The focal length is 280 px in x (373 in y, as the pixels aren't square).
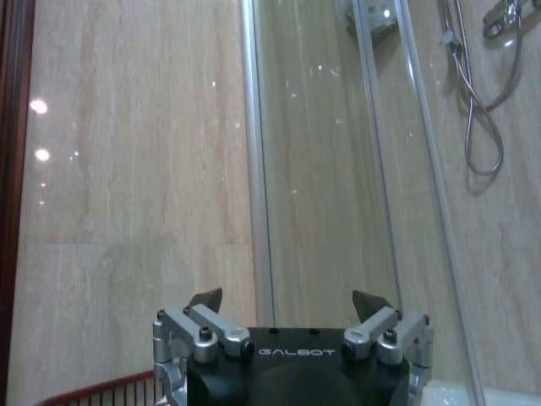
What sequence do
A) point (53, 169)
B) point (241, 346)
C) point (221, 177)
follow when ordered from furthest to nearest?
point (221, 177) > point (53, 169) > point (241, 346)

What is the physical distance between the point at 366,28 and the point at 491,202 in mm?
844

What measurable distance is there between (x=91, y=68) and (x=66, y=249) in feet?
0.969

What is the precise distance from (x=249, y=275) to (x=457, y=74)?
3.659ft

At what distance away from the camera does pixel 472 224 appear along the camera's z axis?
3.602ft

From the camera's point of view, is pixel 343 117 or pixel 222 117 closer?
pixel 343 117

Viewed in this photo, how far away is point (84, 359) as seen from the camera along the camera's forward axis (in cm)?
49.7

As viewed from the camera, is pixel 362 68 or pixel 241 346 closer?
pixel 241 346

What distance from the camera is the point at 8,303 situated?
43.3 cm

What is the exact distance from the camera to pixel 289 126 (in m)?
0.750

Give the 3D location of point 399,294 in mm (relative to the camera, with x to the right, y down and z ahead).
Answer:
(227, 122, 497)

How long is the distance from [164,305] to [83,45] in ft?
1.506

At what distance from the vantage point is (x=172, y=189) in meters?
0.661

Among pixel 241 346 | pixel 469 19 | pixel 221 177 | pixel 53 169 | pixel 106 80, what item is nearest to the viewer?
pixel 241 346

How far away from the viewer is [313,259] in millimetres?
653

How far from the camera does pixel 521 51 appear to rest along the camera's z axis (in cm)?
102.6

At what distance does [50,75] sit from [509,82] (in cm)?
144.7

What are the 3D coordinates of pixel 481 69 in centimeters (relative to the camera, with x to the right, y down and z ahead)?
(84.6, -41.6, 111.6)

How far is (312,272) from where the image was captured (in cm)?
65.2

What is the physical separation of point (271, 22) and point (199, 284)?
2.102 ft

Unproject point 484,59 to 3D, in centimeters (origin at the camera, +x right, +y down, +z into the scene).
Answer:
(85.6, -44.5, 111.1)

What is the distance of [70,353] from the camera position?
48.7cm

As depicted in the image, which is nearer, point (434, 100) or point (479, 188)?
point (479, 188)
